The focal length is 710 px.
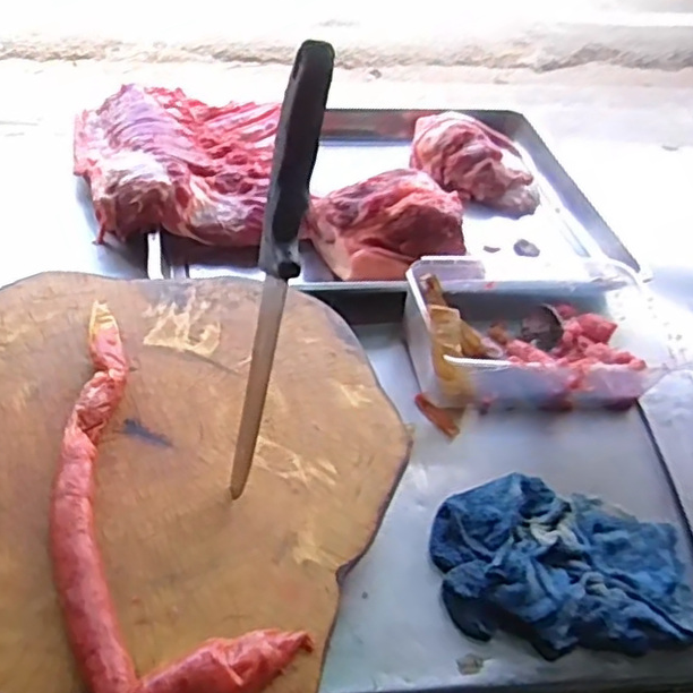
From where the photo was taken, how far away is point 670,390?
829mm

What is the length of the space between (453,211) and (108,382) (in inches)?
18.36

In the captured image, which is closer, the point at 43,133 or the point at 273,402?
the point at 273,402

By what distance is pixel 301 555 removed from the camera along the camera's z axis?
0.510 m

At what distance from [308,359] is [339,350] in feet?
0.103

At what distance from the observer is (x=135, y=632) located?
44.4 centimetres

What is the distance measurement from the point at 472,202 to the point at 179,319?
0.514 m

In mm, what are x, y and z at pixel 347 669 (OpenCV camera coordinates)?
(-8, 240, 562)

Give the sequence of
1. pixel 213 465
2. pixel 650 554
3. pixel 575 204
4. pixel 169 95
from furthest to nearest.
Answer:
pixel 575 204
pixel 169 95
pixel 650 554
pixel 213 465

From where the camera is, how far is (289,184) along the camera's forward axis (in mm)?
409

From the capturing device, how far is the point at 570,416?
2.584 ft

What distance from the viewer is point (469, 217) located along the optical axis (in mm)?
1001

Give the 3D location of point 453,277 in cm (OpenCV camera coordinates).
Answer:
(10.8, -8.0, 81.3)

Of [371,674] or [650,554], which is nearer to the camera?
[371,674]

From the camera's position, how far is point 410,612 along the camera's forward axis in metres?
0.609

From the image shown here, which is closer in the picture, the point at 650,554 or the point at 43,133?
the point at 650,554

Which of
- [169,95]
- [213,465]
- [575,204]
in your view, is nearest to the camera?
[213,465]

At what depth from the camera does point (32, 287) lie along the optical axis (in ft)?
2.004

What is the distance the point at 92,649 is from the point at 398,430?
0.292 metres

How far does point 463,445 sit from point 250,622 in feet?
1.102

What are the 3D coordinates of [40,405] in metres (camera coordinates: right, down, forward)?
(-0.246, 0.046, 0.531)

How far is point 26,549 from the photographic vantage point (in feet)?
1.499

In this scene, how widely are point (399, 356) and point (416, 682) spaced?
1.101 feet
